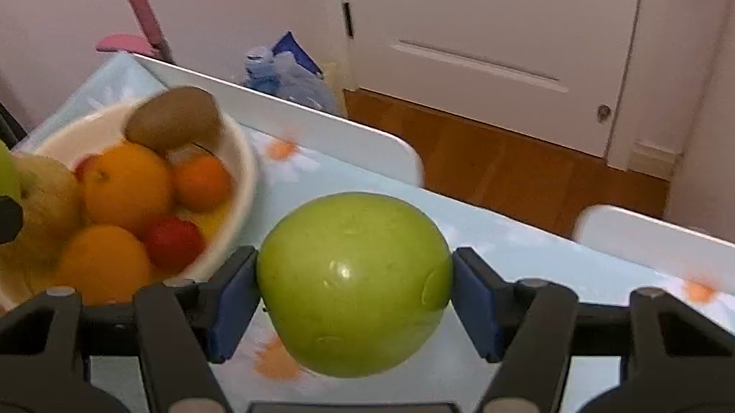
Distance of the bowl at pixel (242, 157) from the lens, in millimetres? 328 mm
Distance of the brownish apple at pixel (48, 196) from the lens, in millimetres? 288 mm
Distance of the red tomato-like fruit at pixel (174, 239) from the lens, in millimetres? 292 mm
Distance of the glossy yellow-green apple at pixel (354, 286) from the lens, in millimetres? 116 mm
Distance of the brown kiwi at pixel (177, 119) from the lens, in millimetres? 326 mm
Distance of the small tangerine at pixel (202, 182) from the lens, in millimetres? 323 mm
